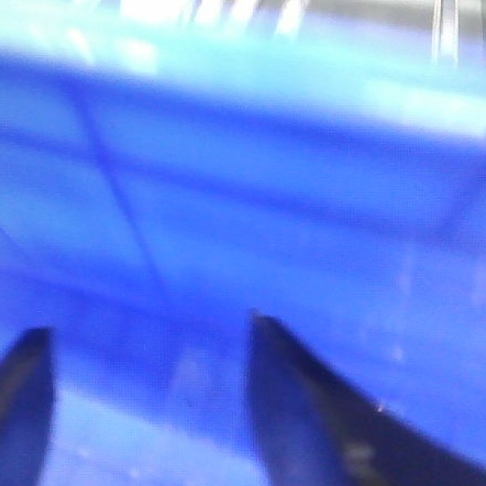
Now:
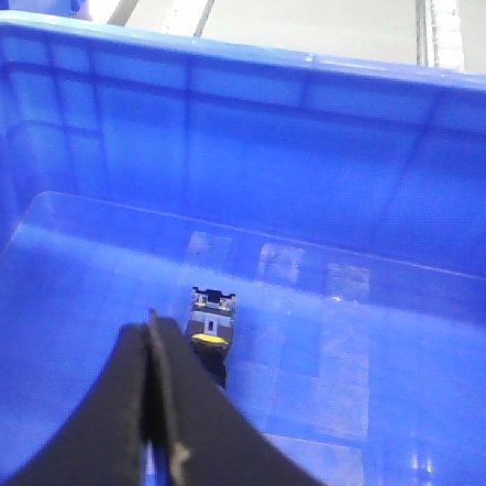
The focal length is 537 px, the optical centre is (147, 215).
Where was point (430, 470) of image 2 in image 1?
out of view
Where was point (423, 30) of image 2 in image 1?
out of view
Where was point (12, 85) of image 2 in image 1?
out of view
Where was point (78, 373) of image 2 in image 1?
out of view
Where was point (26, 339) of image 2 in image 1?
out of view
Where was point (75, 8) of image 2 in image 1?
out of view
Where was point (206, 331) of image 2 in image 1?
out of view
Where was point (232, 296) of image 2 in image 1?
out of view
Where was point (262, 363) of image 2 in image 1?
out of view
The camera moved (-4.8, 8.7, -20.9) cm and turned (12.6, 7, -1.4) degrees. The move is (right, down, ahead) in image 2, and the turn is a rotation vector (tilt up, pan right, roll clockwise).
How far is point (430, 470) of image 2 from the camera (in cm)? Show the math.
Match in image 1: out of view, so can't triangulate
Estimated depth ~ 30.1 cm
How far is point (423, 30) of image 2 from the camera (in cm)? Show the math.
Match in image 1: out of view, so can't triangulate
Estimated depth ~ 58.8 cm
